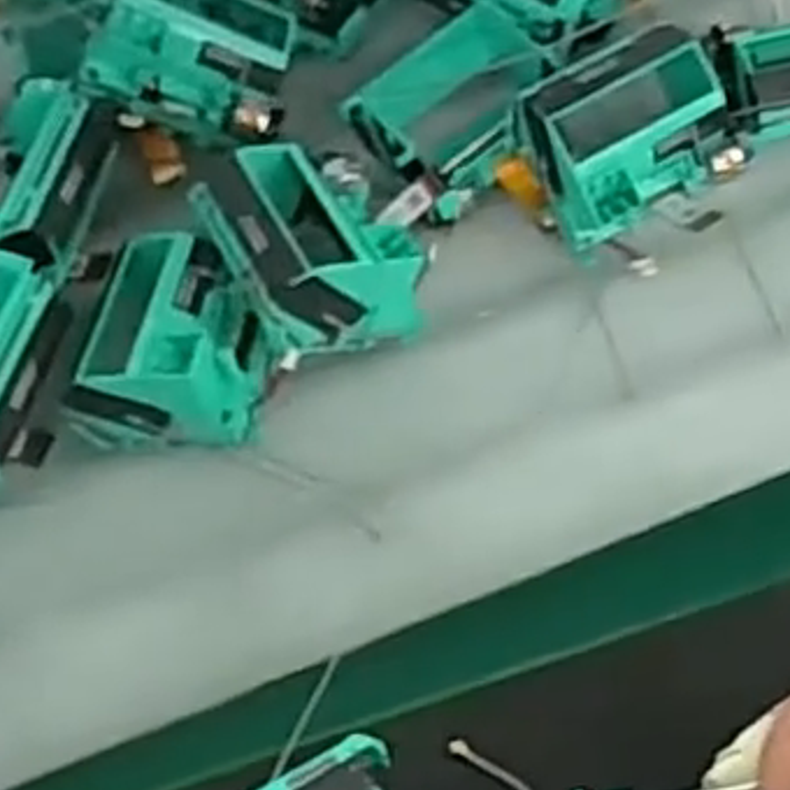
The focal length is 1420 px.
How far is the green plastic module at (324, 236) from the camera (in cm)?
46.6
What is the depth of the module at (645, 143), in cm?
49.1
